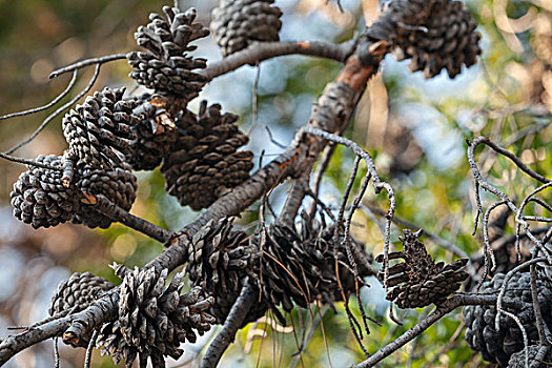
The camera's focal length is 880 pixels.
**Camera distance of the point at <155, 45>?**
Roughly 58 centimeters from the viewpoint.

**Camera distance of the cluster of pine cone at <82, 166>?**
Roughly 54 centimeters from the viewpoint.

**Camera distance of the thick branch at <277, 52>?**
Roughly 69 centimeters from the viewpoint.

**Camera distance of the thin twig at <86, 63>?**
Roughly 58 centimeters from the viewpoint.

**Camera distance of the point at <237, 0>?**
Roughly 72 centimeters from the viewpoint.

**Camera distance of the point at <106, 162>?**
Roughly 53 centimeters from the viewpoint.

